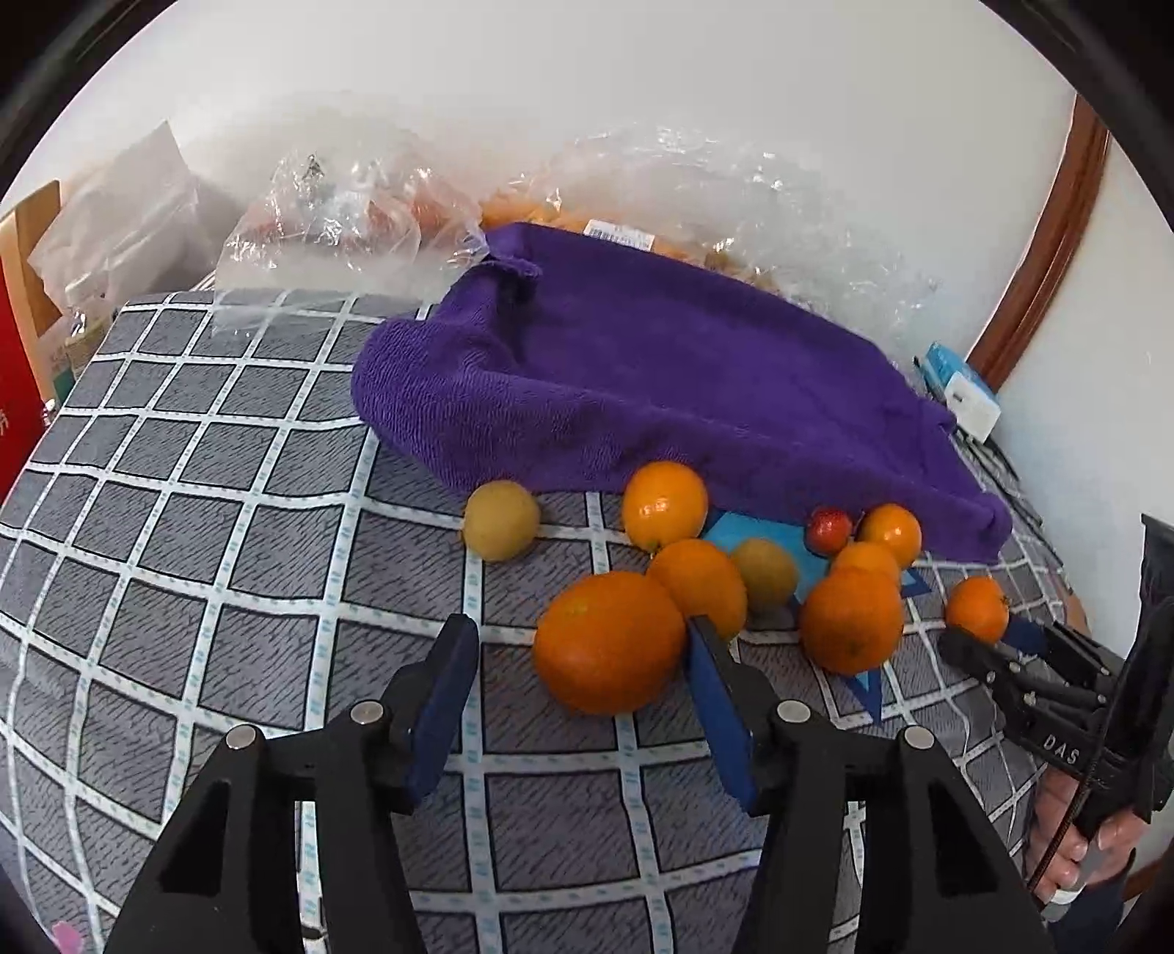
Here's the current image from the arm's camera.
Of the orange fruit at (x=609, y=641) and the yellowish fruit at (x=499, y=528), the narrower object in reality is the yellowish fruit.
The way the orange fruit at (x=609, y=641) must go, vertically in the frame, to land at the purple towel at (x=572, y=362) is up.
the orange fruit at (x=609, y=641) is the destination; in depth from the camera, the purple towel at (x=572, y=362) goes closer
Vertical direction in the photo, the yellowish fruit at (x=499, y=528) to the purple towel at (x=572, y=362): up.
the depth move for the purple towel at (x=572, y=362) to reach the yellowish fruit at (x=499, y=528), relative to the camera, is closer
